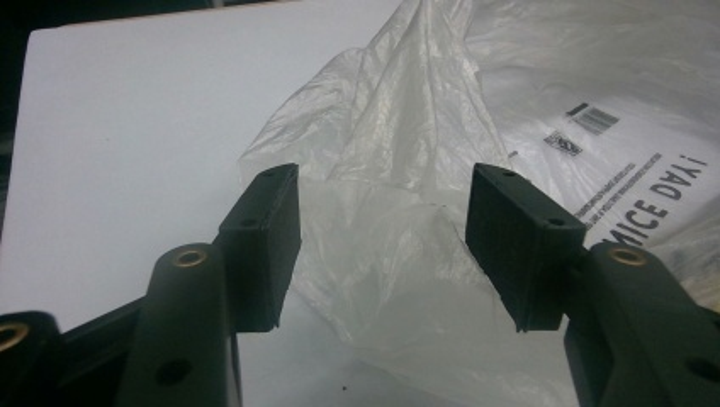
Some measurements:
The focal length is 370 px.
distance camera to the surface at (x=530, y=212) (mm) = 81
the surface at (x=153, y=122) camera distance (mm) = 227
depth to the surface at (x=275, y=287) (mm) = 83
